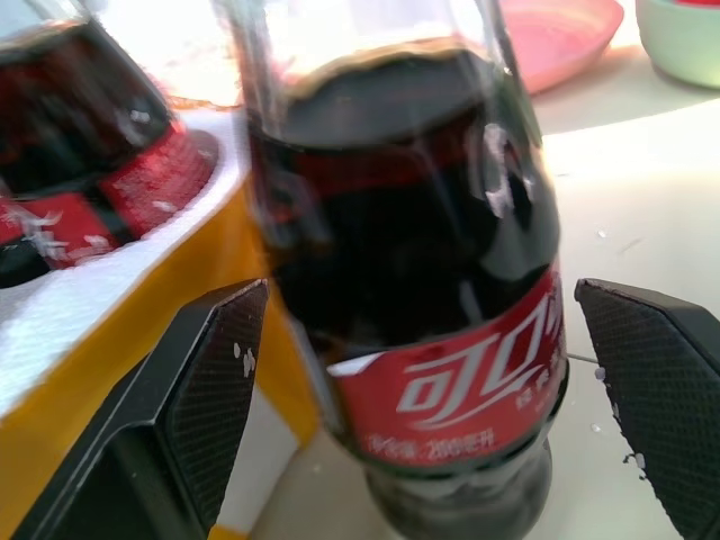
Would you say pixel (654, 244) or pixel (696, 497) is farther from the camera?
pixel (654, 244)
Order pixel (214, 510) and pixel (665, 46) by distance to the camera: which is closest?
pixel (214, 510)
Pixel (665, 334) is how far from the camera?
7.2 cm
